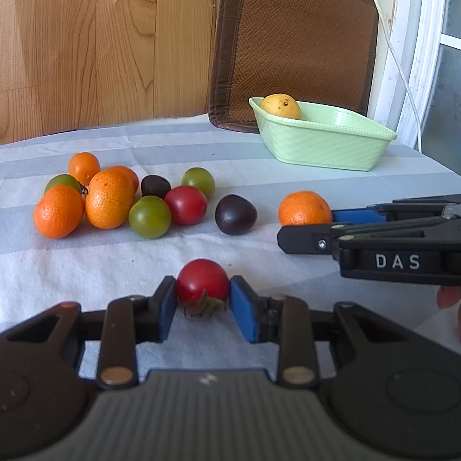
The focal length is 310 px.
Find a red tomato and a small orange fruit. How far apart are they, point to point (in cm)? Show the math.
Red tomato: pixel (187, 202), depth ≈ 21.4 cm
Small orange fruit: pixel (109, 199), depth ≈ 19.5 cm
Offset across the image ≈ 5.1 cm
Depth offset = 21.4 - 19.5 = 1.9 cm
Total distance = sqrt(offset across the image^2 + depth offset^2) = sqrt(5.1^2 + 1.9^2) = 5.4 cm
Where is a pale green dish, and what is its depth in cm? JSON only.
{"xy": [331, 137], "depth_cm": 31.3}
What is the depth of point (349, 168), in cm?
34.4
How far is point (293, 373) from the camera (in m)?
0.061
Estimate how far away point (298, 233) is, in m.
0.188
